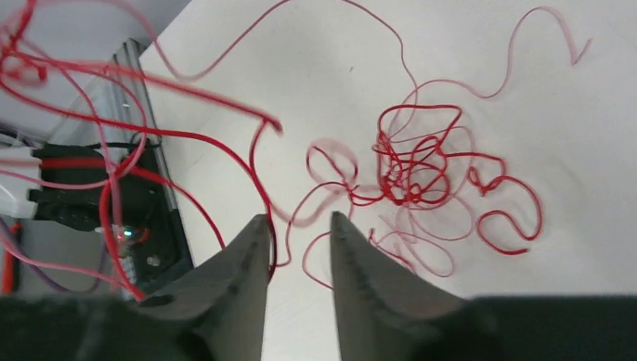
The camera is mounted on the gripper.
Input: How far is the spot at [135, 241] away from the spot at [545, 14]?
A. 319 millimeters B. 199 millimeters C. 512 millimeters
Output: C.
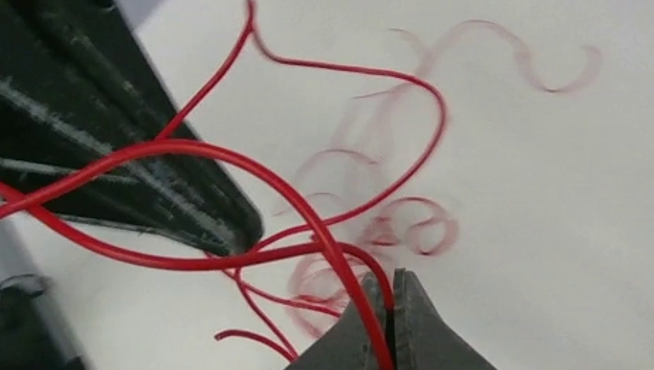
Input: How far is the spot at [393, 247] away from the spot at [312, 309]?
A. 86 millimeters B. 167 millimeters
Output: A.
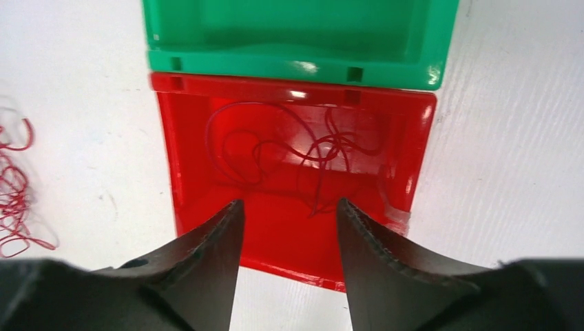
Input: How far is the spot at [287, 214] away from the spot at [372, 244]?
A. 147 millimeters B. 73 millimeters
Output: A.
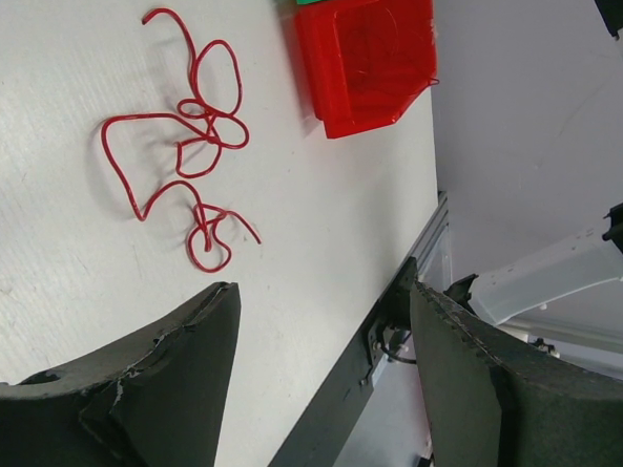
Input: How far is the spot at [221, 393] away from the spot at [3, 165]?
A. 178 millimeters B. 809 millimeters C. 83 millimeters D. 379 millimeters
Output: A.
